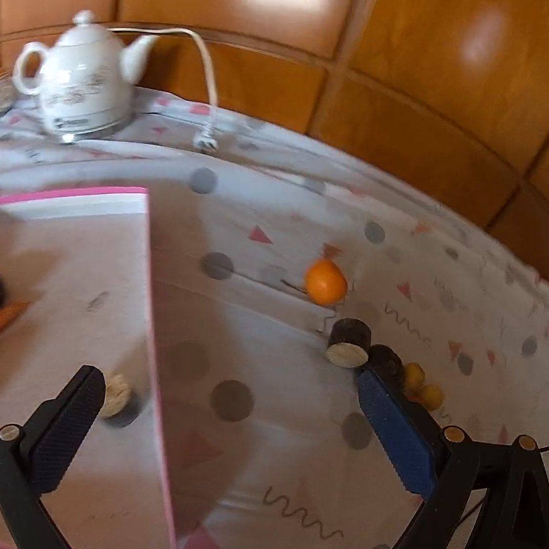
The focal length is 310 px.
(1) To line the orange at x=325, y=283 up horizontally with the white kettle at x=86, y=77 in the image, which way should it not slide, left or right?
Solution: Right.
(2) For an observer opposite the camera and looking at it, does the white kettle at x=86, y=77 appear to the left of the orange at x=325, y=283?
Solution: No.
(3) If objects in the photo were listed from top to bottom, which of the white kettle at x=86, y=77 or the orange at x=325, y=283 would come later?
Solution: The orange.
